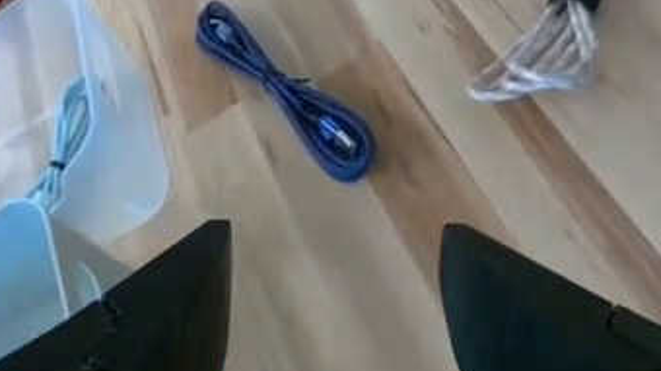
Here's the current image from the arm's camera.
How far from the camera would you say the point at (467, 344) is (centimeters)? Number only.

9.7

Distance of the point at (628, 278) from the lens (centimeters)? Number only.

26.5

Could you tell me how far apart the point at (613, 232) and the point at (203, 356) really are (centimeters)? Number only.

23.3

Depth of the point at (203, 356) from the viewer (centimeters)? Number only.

8.4

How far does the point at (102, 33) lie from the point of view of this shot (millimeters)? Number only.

358

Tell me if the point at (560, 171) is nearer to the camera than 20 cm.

No

